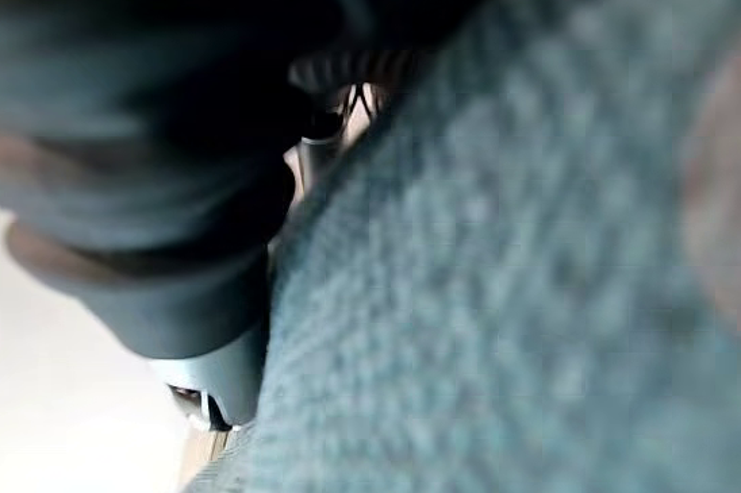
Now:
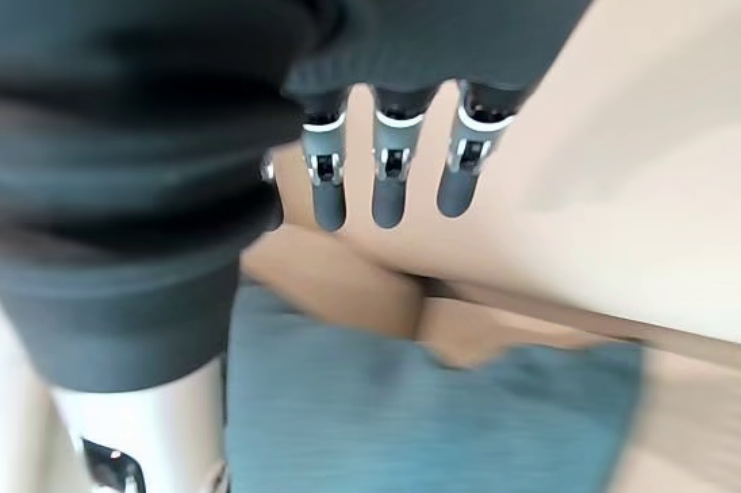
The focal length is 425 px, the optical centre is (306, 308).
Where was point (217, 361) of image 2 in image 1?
on the gripper
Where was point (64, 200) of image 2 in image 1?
on the gripper
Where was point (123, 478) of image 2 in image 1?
on the gripper
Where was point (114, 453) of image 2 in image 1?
on the gripper
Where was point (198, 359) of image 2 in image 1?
on the gripper
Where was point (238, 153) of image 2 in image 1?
on the gripper
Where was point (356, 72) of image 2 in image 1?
on the gripper
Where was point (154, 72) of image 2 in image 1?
on the gripper
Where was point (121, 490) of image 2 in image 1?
on the gripper
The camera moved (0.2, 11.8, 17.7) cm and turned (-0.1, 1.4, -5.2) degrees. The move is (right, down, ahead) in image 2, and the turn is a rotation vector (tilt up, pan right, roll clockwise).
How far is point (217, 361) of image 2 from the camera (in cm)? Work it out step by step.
In image 1: it moves with the camera, so can't triangulate
Estimated depth ≈ 6.8 cm
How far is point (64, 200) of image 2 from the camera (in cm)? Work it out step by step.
In image 1: it moves with the camera, so can't triangulate
Estimated depth ≈ 4.7 cm
